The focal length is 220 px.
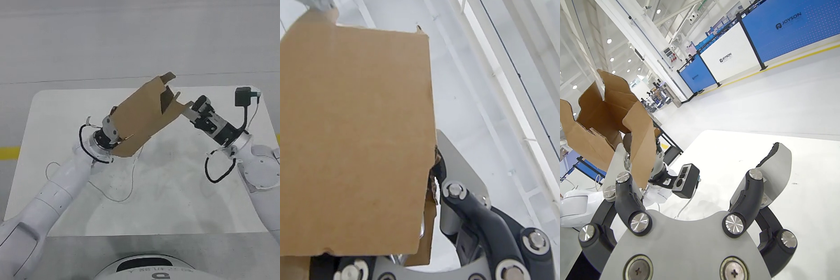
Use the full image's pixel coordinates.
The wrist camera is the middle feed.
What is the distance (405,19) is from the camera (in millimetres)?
5035

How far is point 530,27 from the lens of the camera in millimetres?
4232

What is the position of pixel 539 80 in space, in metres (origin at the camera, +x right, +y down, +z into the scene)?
(2.598, -1.296, 4.483)

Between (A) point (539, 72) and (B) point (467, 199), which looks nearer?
(B) point (467, 199)

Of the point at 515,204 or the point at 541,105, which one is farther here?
the point at 515,204

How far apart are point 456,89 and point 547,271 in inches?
209.21

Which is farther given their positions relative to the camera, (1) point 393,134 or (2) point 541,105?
(2) point 541,105

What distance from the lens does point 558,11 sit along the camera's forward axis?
4212 mm

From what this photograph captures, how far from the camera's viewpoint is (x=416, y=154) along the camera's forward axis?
0.081 metres

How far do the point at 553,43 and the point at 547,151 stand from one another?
2139 mm

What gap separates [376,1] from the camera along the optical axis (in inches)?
195.78

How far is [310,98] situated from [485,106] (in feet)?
17.185

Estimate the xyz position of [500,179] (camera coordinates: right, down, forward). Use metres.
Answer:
(1.983, 0.963, 5.184)

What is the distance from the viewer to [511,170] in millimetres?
5040

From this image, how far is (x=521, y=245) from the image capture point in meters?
0.073

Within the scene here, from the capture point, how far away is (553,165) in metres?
4.082

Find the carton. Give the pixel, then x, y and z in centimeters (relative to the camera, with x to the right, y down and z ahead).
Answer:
(322, 142), at (-3.6, 0.1, 8.0)

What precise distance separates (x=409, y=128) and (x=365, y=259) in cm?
4.7
